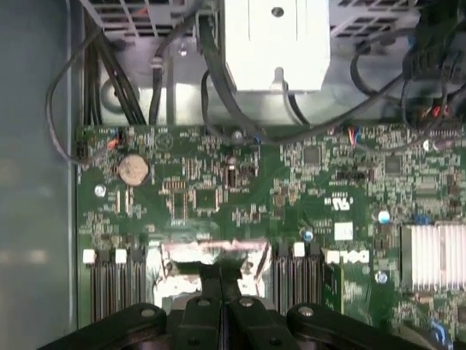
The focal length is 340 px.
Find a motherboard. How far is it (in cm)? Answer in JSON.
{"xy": [331, 221], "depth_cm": 23.8}
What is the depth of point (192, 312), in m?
0.106
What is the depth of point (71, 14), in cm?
22.8
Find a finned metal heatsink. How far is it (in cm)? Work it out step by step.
Location: (437, 251)
Edge pixels: (437, 226), (437, 290)
Apparent span = 290 - 226 = 64 px
True span: about 4.5 cm
Distance from the camera = focal length * true span / apparent span = 340 * 4.5 / 64 = 23.9 cm
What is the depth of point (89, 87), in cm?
24.8
